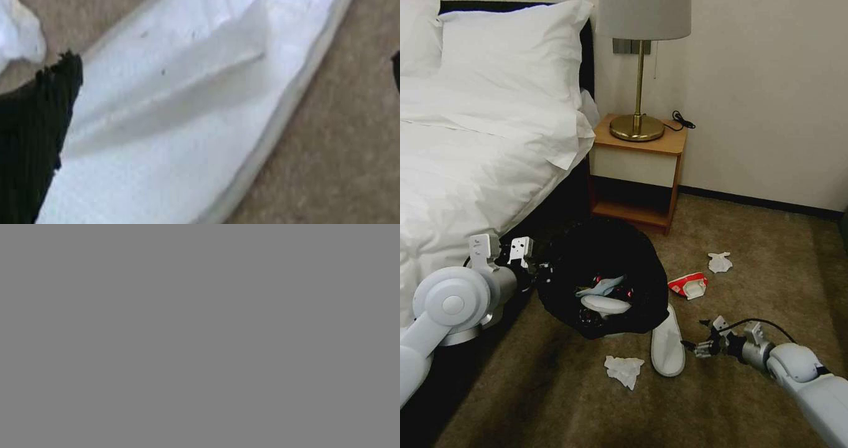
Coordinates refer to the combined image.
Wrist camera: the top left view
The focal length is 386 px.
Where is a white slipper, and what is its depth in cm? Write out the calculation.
Location: (209, 86)
Edges: (123, 18), (293, 113)
Size in the image = √((293 − 123)² + (113 − 18)²) = 195 px
Real size ≈ 10.6 cm
Depth = focal length × real size ÷ size in the image = 386 × 10.6 ÷ 195 = 21.0 cm
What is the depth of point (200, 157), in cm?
19.0
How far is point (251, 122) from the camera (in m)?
0.193
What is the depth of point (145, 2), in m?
0.238
